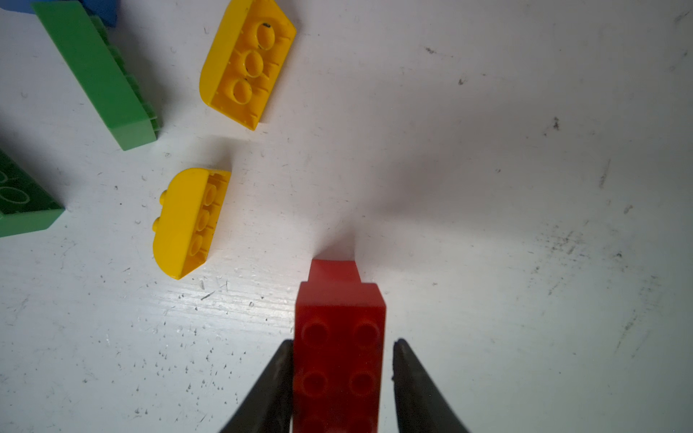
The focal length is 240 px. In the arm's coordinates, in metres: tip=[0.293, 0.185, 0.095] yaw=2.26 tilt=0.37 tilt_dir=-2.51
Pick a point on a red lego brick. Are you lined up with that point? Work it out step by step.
Red lego brick: pixel (340, 305)
Where the gripper would land: (346, 352)
Gap right in the image ≈ -0.002 m
Gap up in the image ≈ 0.023 m
Image right, in the arm's axes = (cos(yaw), sin(yaw)) = (cos(2.26), sin(2.26)) = (-0.636, 0.772)
Image up, in the arm's axes = (-sin(yaw), cos(yaw)) = (-0.772, -0.636)
Move = gap right * image right + gap up * image up = -0.002 * (-0.636, 0.772) + 0.023 * (-0.772, -0.636) = (-0.016, -0.016) m
Goal = tip + move = (0.293, 0.185) + (-0.016, -0.016) = (0.277, 0.169) m
Distance to move = sqrt((-0.016)^2 + (-0.016)^2) = 0.023 m
Lined up (within 0.02 m)? 0.023 >= 0.02, so no
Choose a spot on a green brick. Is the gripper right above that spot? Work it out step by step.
Green brick: pixel (75, 30)
Where the gripper would land: (346, 352)
Gap right in the image ≈ -0.141 m
Gap up in the image ≈ 0.134 m
Image right, in the arm's axes = (cos(yaw), sin(yaw)) = (cos(2.26), sin(2.26)) = (-0.636, 0.772)
Image up, in the arm's axes = (-sin(yaw), cos(yaw)) = (-0.772, -0.636)
Move = gap right * image right + gap up * image up = -0.141 * (-0.636, 0.772) + 0.134 * (-0.772, -0.636) = (-0.014, -0.194) m
Goal = tip + move = (0.293, 0.185) + (-0.014, -0.194) = (0.279, -0.009) m
Distance to move = sqrt((-0.014)^2 + (-0.194)^2) = 0.195 m
Lined up (within 0.02 m)? 0.195 >= 0.02, so no
